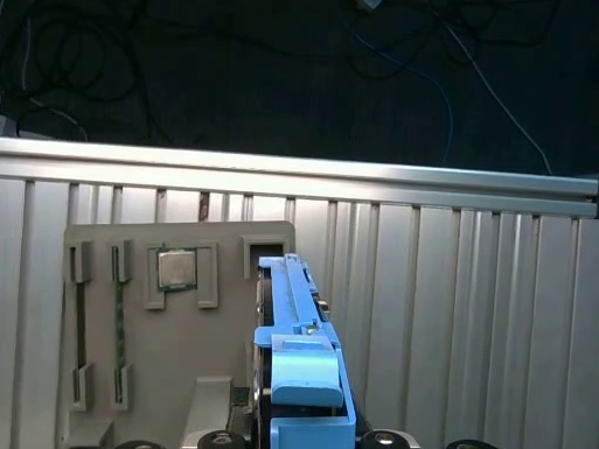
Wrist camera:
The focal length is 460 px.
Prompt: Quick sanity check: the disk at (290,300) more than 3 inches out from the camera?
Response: Yes.

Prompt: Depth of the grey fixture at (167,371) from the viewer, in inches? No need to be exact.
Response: ~16 inches.

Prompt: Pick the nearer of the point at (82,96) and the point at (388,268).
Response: The point at (388,268).

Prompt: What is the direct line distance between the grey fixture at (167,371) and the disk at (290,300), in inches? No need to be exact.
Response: ~12 inches.

